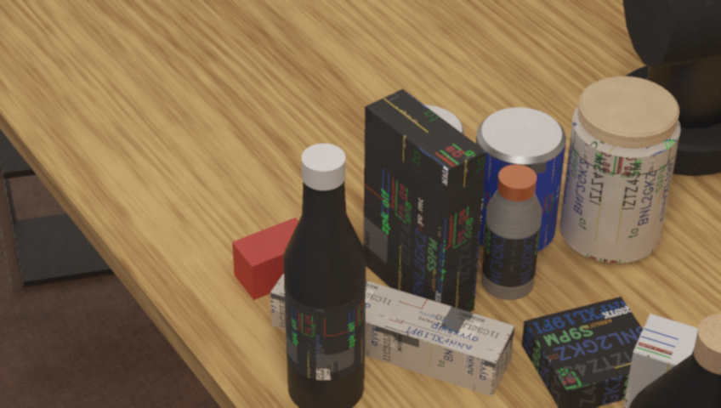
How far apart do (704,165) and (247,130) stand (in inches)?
16.58

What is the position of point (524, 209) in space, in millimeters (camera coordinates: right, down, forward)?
(130, 4, 1227)

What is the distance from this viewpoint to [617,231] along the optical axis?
1287mm

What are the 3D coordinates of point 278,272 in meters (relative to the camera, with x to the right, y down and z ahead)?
(-0.068, 0.056, 1.278)

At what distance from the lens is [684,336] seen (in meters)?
1.015

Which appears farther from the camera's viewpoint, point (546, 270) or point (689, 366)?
point (546, 270)

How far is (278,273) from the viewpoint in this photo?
1278 mm

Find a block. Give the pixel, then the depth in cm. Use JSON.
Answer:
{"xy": [262, 257], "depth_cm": 126.4}

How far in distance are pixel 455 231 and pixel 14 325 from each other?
141.1cm

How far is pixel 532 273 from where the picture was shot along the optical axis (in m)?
1.277

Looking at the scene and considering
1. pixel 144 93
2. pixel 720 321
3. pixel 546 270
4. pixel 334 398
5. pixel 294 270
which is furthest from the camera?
pixel 144 93

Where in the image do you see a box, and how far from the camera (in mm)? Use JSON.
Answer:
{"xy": [428, 337], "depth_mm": 1196}

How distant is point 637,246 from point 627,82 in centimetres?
13.9

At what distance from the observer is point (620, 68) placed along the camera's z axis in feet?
5.029

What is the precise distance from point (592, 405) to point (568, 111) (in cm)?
37.8

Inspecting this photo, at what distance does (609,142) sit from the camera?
123.5 cm

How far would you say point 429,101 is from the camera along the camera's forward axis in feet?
4.887

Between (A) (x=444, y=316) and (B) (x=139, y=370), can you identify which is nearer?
(A) (x=444, y=316)

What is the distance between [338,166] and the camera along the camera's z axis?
1.051 m
